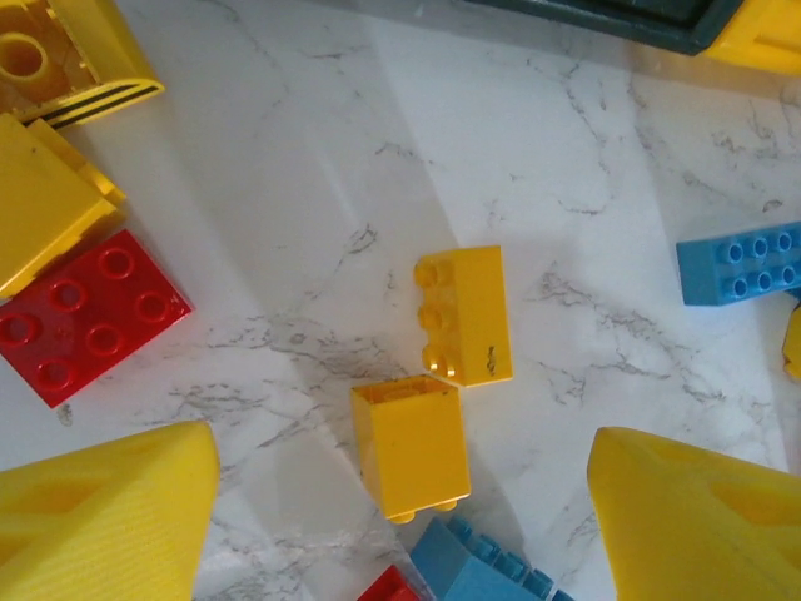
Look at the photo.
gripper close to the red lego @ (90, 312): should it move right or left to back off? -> Right
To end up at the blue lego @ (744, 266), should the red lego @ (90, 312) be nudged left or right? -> Right
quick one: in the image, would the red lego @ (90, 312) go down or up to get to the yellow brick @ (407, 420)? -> Down
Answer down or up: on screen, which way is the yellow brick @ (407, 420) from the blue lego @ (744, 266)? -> Down
